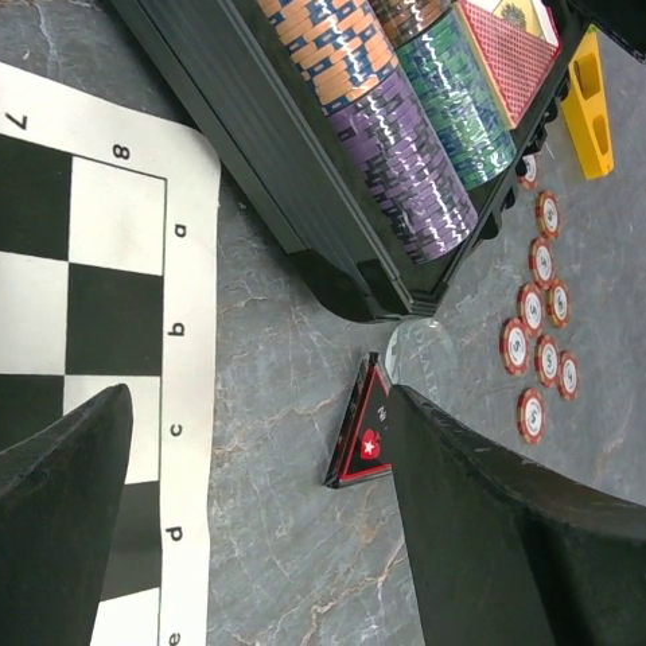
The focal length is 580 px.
Q: How far apart sideways are the gripper tips and the red-black triangle marker, and in what direction?
A: Right: 5cm
Q: How far must you still advance to be level with the red-black triangle marker?
A: 4cm
